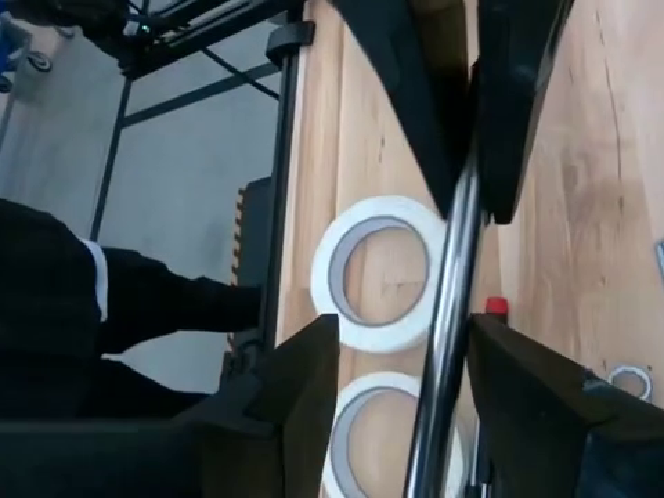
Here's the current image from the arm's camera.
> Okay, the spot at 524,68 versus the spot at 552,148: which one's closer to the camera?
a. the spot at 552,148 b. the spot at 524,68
b.
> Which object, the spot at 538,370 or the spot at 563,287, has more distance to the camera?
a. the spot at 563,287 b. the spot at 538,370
a.
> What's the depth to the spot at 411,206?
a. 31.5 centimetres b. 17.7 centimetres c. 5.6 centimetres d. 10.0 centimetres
a.
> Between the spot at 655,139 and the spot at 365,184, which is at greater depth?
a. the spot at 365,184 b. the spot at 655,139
a.
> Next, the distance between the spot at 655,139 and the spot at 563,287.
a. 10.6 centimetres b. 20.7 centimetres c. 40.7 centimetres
a.
